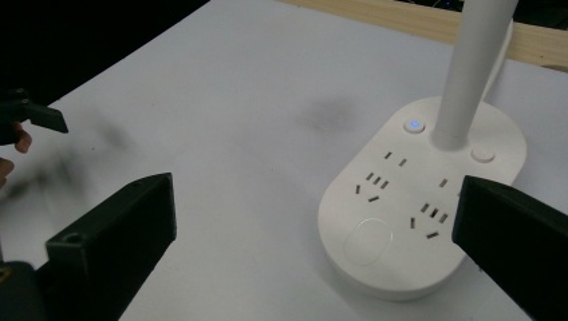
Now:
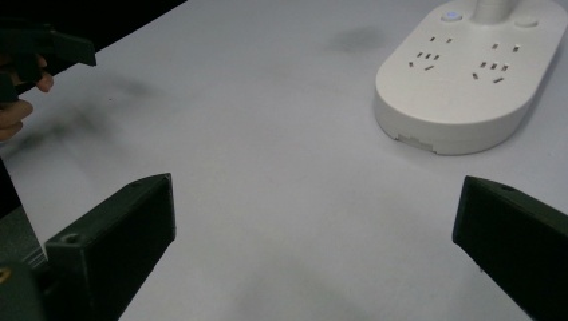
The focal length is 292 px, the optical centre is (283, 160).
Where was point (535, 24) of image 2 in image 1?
[489, 160]
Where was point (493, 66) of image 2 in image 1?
[434, 212]
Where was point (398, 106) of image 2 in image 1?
[331, 248]
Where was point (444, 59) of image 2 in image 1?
[390, 189]
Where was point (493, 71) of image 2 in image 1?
[431, 220]
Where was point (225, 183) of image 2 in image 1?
[175, 284]
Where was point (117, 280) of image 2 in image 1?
on the gripper
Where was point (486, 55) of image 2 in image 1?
[432, 194]
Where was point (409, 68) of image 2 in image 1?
[354, 195]
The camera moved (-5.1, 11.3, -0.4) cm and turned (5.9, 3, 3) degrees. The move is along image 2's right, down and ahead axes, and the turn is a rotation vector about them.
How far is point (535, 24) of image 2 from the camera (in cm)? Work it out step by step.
In image 1: (489, 160)
Lens distortion: small
Corrected for the turn = (489, 160) rotated by (-5.9, -3, -3) degrees = (468, 180)
Shift in y = 180 − 24 = 156 px
Pixels from centre = 180 − 160 = 20 px
Depth = (focal length × move down − pixels from centre × move ahead) / shift = (292 × 11.3 − 20 × (-0.4)) / 156 = (3299.6 − (-8)) / 156 = 3307.6 / 156 = 21.2 cm
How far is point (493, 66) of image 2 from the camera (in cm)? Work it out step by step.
In image 1: (434, 212)
Lens distortion: small
Corrected for the turn = (434, 212) rotated by (-5.9, -3, -3) degrees = (421, 234)
Shift in y = 234 − 66 = 168 px
Pixels from centre = 234 − 160 = 74 px
Depth = (focal length × move down − pixels from centre × move ahead) / shift = (292 × 11.3 − 74 × (-0.4)) / 168 = (3299.6 − (-29.6)) / 168 = 3329.2 / 168 = 19.8 cm
